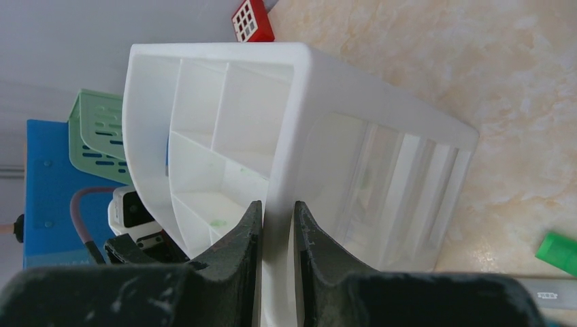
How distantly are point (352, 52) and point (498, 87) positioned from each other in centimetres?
19.0

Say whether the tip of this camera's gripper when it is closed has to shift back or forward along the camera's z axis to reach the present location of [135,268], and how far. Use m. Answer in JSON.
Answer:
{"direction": "back", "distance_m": 0.116}

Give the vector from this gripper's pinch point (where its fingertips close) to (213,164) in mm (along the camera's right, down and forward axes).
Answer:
(-64, -21, 120)

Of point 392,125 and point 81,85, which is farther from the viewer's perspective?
point 81,85

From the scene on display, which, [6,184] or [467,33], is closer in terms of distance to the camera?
[467,33]

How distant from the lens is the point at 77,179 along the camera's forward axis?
16.65 inches

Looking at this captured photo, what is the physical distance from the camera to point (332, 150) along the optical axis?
160 millimetres

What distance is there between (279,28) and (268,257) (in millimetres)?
485

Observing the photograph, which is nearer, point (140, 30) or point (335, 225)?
point (335, 225)

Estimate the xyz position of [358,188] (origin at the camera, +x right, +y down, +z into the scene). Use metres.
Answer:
(0.046, 0.015, 0.194)

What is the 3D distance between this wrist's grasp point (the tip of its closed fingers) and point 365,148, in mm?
72

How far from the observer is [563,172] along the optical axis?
255 millimetres

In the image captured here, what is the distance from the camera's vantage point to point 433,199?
272 mm

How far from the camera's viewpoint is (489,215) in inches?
11.49

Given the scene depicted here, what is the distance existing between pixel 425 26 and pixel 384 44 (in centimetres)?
5.3

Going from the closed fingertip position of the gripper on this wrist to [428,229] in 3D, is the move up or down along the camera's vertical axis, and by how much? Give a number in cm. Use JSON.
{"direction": "down", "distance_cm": 4.2}

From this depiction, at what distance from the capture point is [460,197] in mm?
310

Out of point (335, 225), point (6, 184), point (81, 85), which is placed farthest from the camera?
point (6, 184)

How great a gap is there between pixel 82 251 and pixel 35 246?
5.2 centimetres

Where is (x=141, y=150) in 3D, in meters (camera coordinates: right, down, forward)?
(-0.149, -0.015, 0.297)

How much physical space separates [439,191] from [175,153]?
244mm

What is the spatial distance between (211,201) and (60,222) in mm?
283

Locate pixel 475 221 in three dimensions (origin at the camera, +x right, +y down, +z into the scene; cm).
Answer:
(19.2, 5.7, 30.0)

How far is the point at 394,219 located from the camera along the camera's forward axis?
0.227 m

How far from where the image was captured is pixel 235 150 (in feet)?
0.725

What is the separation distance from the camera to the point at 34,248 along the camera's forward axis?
37.1cm

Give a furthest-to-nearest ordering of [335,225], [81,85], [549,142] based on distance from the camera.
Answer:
[81,85], [549,142], [335,225]
